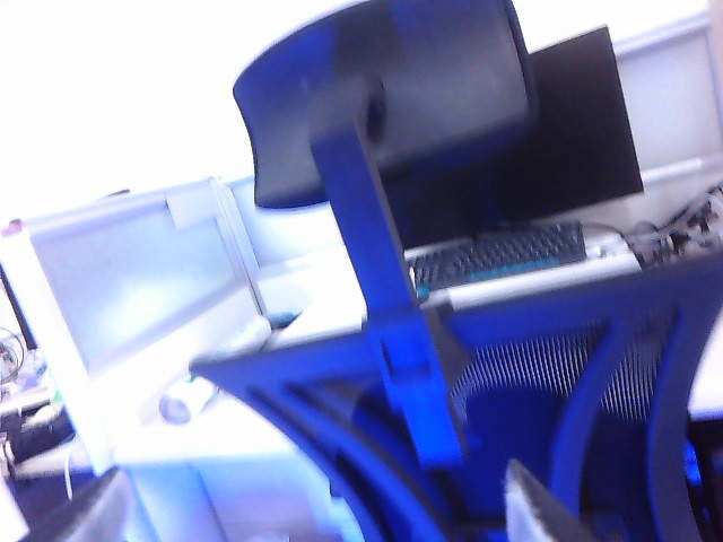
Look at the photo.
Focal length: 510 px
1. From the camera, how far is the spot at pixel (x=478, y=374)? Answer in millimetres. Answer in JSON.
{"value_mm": 465}
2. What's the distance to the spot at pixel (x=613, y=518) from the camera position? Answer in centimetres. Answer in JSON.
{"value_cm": 56.6}
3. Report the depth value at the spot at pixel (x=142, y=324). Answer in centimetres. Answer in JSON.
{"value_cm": 106.8}
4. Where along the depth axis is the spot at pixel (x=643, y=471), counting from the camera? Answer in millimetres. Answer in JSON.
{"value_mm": 526}
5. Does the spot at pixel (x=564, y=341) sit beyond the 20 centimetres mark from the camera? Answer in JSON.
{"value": true}
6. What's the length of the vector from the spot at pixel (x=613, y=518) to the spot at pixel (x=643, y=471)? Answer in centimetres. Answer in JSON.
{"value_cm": 8.0}
